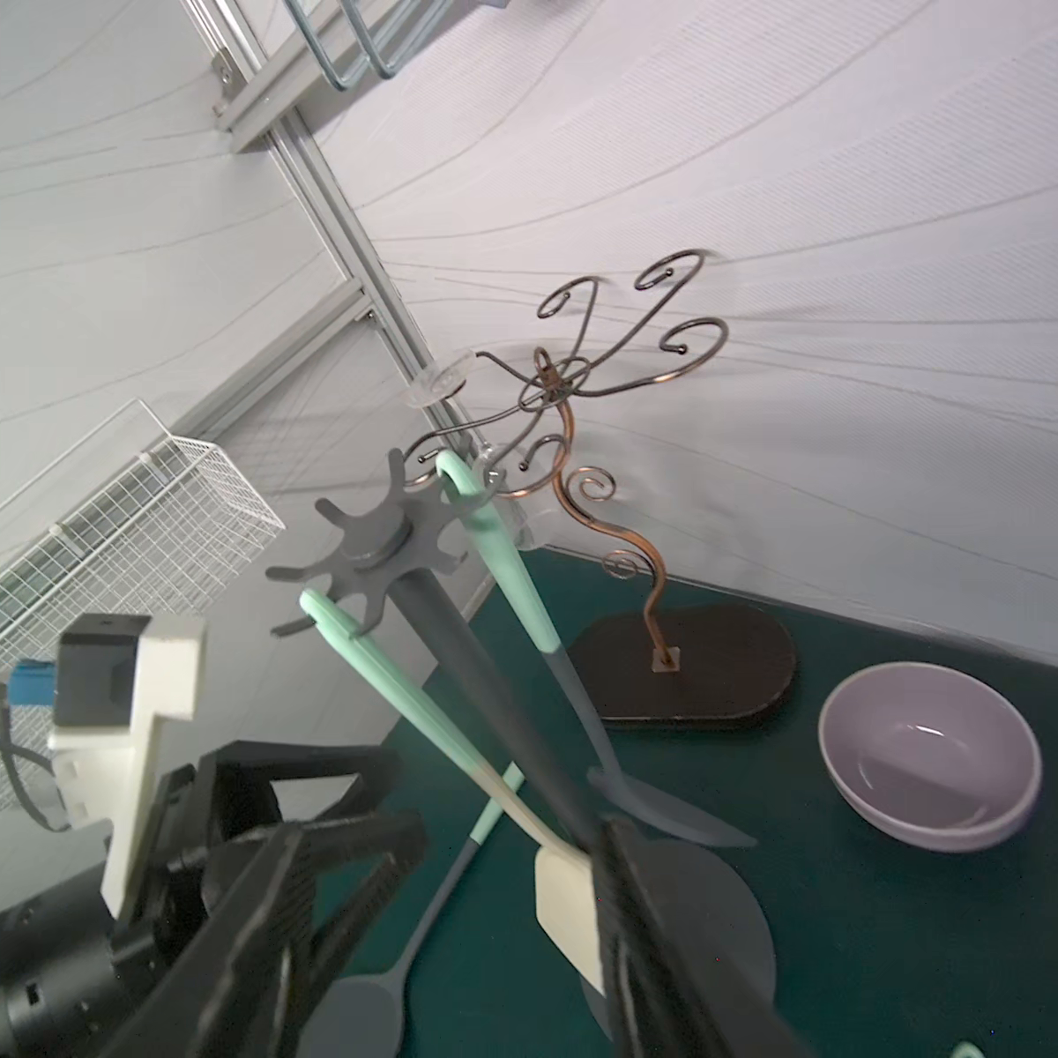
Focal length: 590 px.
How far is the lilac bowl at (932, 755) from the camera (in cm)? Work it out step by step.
Actual span ≈ 12.5 cm
Edges: (900, 840), (957, 671)
Span in pixels = √((957 − 900)² + (840 − 671)²) = 178 px
Depth = focal length × actual span / span in pixels = 590 × 12.5 / 178 = 41.4 cm
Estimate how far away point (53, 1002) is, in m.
0.20
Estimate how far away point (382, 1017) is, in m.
0.49
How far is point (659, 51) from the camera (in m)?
0.35
